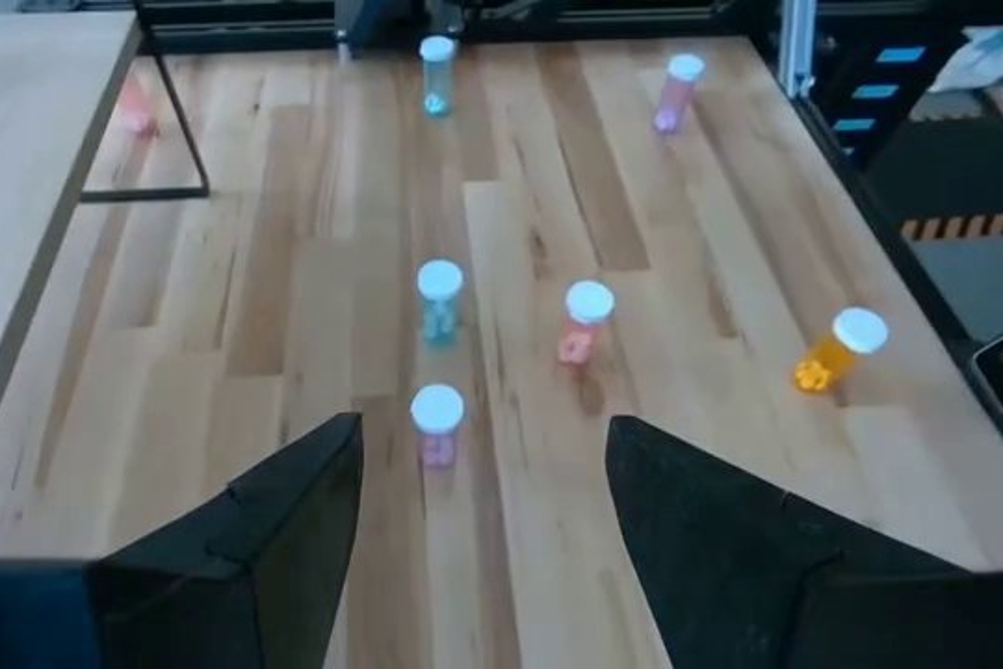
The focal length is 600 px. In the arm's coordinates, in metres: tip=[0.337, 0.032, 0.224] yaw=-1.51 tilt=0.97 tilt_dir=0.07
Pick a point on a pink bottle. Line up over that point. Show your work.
Pink bottle: pixel (439, 420)
Spot straight below the gripper: (467, 654)
Offset right in the image ≈ -0.014 m
Offset up in the image ≈ 0.098 m
Image right, in the arm's axes = (cos(yaw), sin(yaw)) = (cos(-1.51), sin(-1.51)) = (0.061, -0.998)
Image up, in the arm's axes = (-sin(yaw), cos(yaw)) = (0.998, 0.061)
Move = offset right × image right + offset up × image up = -0.014 × (0.061, -0.998) + 0.098 × (0.998, 0.061) = (0.097, 0.020) m
Target = tip + move = (0.337, 0.032) + (0.097, 0.020) = (0.434, 0.052) m
Length of the move = √(0.097² + 0.020²) = 0.099 m
Lined up already (within 0.02 m)? 0.099 ≥ 0.02, so no
